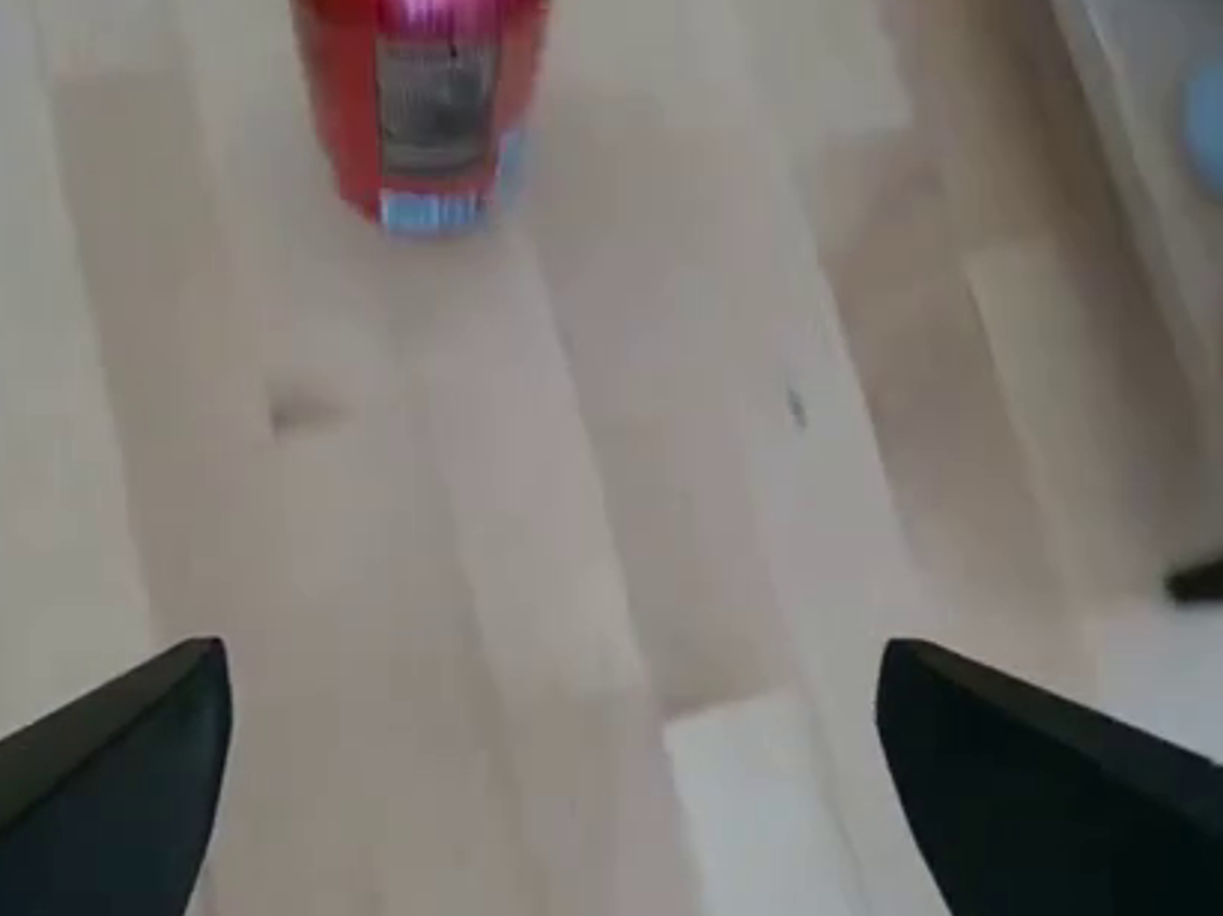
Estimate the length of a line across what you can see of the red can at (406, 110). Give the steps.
Real size: about 5.2 cm
Edge pixels: (314, 110), (526, 110)
Size in pixels = 526 - 314 = 212 px
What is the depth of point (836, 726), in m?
0.301
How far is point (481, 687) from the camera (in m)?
0.295
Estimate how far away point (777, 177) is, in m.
0.323
